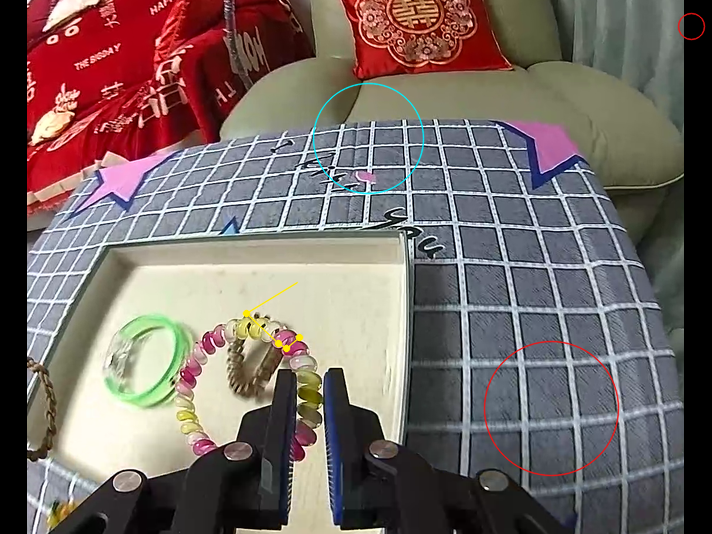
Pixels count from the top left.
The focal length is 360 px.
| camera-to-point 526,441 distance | 18.5 centimetres. |
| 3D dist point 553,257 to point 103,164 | 116.9 centimetres. |
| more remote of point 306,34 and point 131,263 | Point 306,34. |
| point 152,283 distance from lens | 30.1 centimetres. |
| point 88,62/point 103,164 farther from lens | Point 88,62. |
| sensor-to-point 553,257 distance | 27.3 centimetres. |
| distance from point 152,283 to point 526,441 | 33.3 centimetres. |
